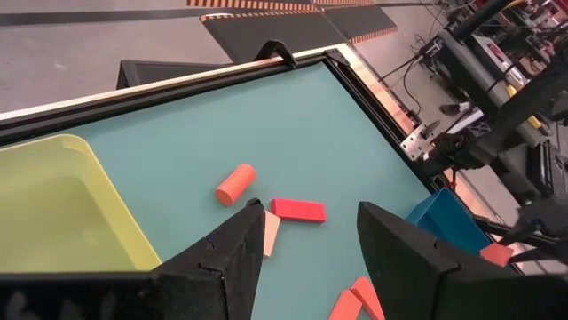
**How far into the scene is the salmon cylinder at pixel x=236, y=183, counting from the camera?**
39.3cm

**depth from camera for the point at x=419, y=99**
293.1cm

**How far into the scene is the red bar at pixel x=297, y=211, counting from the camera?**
43.5cm

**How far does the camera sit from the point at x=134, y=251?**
29.9cm

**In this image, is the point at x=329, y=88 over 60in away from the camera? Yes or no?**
no

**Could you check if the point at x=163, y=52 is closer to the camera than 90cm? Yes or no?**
no

